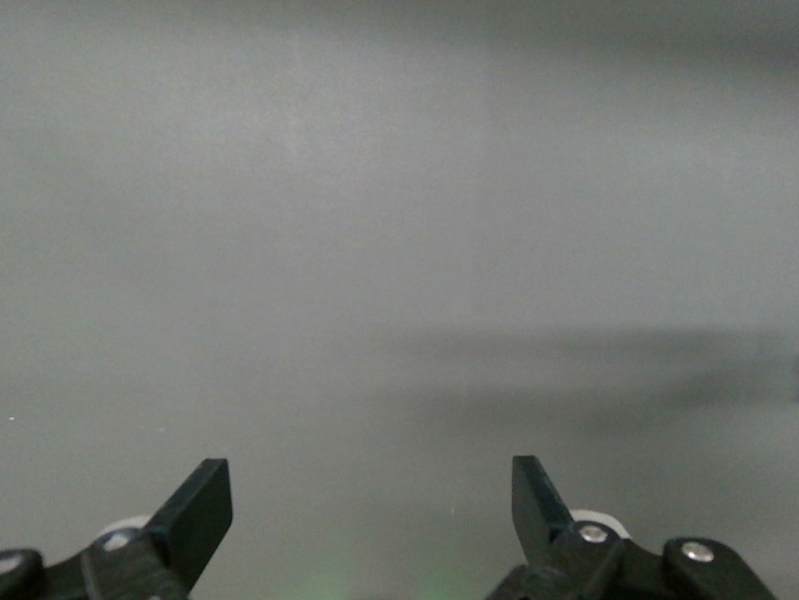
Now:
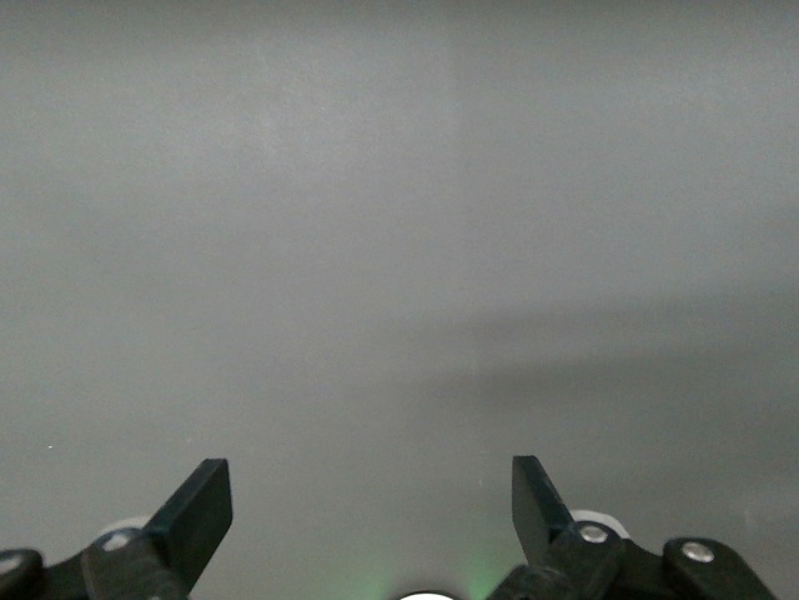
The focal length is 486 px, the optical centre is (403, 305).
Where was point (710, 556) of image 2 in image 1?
on the gripper
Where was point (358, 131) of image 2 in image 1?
[384, 144]
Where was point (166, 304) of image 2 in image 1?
[161, 288]
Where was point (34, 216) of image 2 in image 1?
[35, 178]
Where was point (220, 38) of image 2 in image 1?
[259, 29]
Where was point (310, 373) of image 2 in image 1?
[298, 378]
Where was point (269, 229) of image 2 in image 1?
[278, 227]
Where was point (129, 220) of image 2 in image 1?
[135, 197]
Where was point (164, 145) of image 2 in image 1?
[184, 127]
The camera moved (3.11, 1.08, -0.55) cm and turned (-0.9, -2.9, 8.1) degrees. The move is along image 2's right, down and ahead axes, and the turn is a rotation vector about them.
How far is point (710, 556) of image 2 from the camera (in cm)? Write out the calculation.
Match in image 1: it moves with the camera, so can't triangulate
Estimated depth ≈ 9.4 cm
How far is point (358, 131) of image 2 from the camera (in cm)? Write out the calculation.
Match in image 1: (384, 144)
Lens distortion: small
With the camera's turn undone = (384, 144) rotated by (0.9, 2.9, -8.1) degrees = (385, 138)
Shift in x = 385 − 358 = 27 px
Pixels from centre = 385 − 403 = -18 px
Depth = (focal length × move right − pixels from centre × move ahead) / shift = (486 × 3.11 − (-18) × (-0.55)) / 27 = (1511.46 − 9.9) / 27 = 1501.56 / 27 = 55.6 cm
